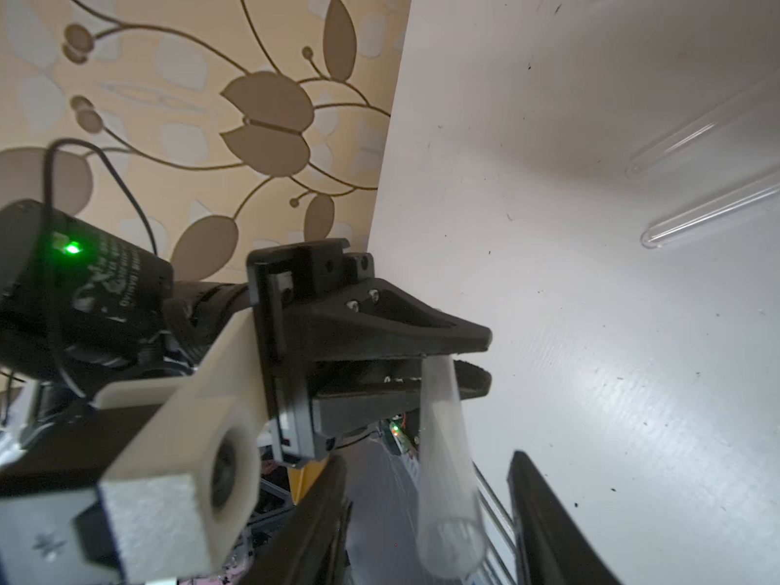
Q1. Left or right: which way must the jaws travel to line up with the test tube near column 753, row 194?
[A] left [B] right
A1. [B] right

Q2. How far in front of the tool tip does the test tube near column 753, row 194 sit along the gripper's axis, ignoring sideways offset?
[A] 12.0 centimetres [B] 7.6 centimetres
A2. [A] 12.0 centimetres

